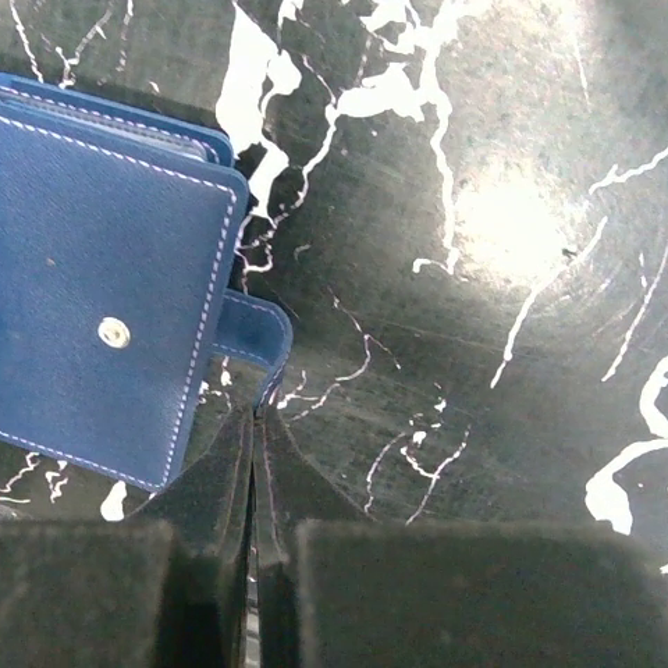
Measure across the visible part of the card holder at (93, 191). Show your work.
Real size ≈ 10.9 cm
Opposite edges: (106, 100), (129, 481)
Size in the image = √((129 − 106)² + (481 − 100)²) = 382 px
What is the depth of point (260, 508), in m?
0.084
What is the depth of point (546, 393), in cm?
17.2
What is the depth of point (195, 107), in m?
0.145
